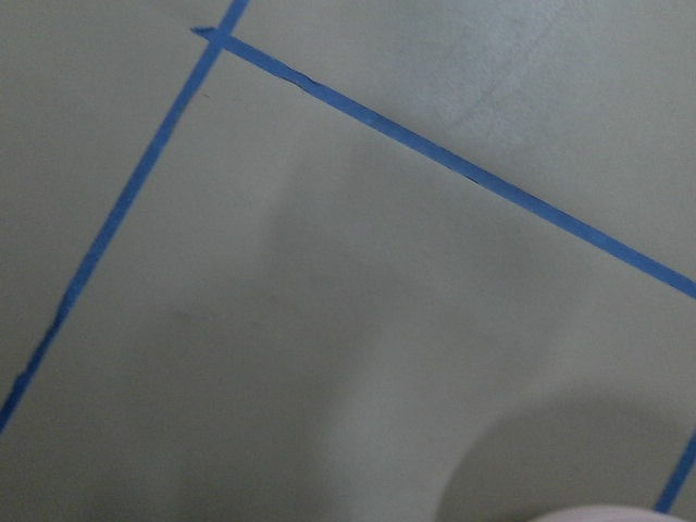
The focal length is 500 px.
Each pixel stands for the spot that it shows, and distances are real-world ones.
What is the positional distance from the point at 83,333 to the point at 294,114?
0.197 metres

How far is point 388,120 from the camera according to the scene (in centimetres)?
33.0

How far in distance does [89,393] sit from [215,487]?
0.333 feet

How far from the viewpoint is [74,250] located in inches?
12.81

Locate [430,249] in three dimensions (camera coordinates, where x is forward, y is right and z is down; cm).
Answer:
(32.8, 5.3, -0.6)

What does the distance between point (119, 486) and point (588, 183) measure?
1.189 ft

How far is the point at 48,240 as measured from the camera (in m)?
0.325

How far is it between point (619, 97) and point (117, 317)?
358mm

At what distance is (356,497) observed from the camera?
12.75 inches

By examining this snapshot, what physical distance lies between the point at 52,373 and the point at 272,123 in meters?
0.215

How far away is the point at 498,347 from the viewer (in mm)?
327

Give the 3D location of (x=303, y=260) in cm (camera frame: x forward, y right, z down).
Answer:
(32.7, -3.0, 0.1)

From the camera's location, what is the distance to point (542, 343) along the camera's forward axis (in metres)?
0.327

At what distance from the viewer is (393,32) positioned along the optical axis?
33.1 centimetres

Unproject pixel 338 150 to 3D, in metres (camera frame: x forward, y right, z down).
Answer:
(0.329, -0.007, -0.071)

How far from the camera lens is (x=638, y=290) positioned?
12.93 inches

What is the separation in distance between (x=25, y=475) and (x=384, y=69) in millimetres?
351

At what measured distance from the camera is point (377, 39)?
1.085 feet
